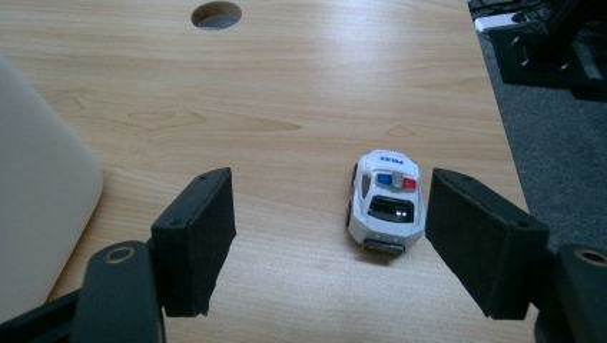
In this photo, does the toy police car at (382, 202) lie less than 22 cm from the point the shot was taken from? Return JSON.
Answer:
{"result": true}
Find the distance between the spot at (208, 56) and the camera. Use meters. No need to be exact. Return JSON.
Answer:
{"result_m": 0.27}
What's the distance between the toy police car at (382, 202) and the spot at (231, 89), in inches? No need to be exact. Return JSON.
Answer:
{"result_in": 6}
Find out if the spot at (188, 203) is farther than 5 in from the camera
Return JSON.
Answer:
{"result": false}
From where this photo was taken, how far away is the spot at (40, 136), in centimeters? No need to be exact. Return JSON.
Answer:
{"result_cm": 15}
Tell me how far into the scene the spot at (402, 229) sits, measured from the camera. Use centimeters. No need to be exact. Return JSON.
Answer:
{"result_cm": 16}
